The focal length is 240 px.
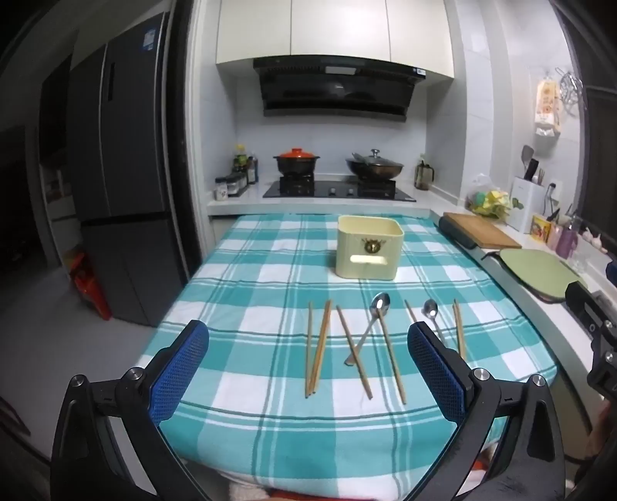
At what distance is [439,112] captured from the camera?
107.6cm

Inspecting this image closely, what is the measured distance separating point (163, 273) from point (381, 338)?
112.6cm

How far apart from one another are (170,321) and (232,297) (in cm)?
15.2

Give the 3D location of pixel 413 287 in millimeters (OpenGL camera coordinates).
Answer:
(265, -79, -543)

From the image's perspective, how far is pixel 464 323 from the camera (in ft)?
1.365

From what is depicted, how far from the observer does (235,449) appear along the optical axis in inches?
8.59

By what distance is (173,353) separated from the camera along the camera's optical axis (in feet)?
0.248

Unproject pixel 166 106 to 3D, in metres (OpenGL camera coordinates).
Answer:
(-0.575, 0.610, -0.712)

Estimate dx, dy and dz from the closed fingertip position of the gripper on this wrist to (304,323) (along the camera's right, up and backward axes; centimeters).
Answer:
(-0.3, -9.6, -31.6)

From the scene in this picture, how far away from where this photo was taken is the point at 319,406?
28.5cm

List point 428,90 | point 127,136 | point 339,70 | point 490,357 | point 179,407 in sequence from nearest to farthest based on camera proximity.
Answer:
point 179,407 → point 490,357 → point 127,136 → point 339,70 → point 428,90

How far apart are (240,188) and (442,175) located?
3.738ft

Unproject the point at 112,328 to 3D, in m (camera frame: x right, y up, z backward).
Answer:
(-1.431, -0.538, -1.254)

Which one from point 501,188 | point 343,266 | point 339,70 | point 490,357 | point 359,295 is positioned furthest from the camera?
point 339,70

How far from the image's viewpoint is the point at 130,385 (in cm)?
5.5

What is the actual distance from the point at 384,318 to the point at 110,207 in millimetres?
1349

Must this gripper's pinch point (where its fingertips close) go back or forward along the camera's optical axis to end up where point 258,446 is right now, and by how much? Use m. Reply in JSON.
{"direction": "forward", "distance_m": 0.094}

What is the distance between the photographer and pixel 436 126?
3.772ft

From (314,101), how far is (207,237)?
95.7 cm

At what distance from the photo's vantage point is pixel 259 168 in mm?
1455

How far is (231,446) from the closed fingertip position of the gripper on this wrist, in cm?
24.8

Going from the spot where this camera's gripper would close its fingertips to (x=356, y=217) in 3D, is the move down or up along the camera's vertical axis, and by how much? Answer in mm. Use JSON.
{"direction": "up", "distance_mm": 137}

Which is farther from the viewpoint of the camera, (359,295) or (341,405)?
(359,295)

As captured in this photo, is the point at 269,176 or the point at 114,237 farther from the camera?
the point at 269,176

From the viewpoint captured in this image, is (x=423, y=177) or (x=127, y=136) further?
(x=423, y=177)

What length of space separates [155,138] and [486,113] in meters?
1.592

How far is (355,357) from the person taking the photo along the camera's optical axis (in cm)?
36.5
